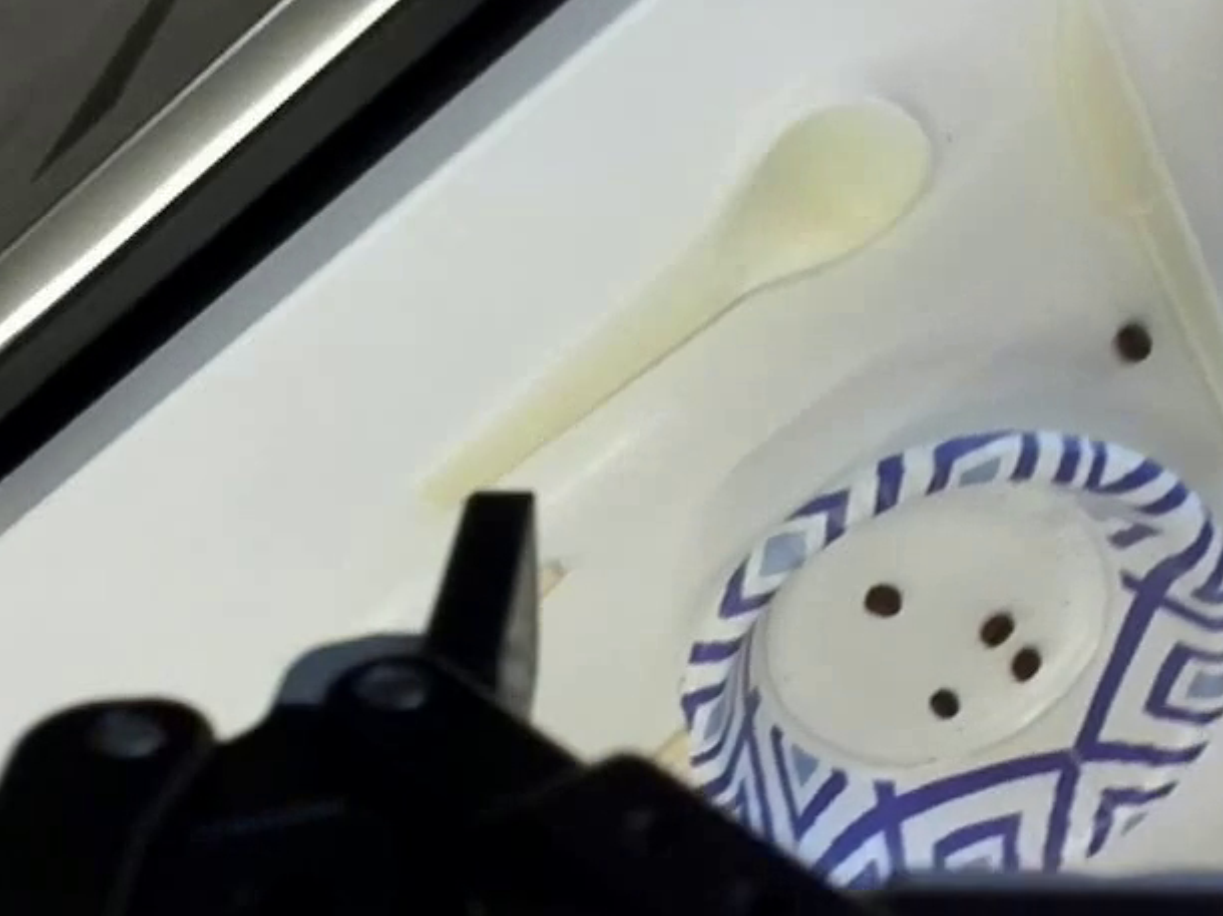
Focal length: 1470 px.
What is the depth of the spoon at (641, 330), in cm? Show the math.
Physical size ≈ 14.9 cm
Opposite edges: (429, 496), (913, 119)
Size in pixels = √((913 - 429)² + (496 - 119)²) = 614 px
Distance from the camera = focal length · physical size / size in pixels = 1470 · 14.9 / 614 = 35.7 cm
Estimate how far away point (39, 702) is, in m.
0.380
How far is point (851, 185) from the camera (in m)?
0.345
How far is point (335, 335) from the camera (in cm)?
34.6
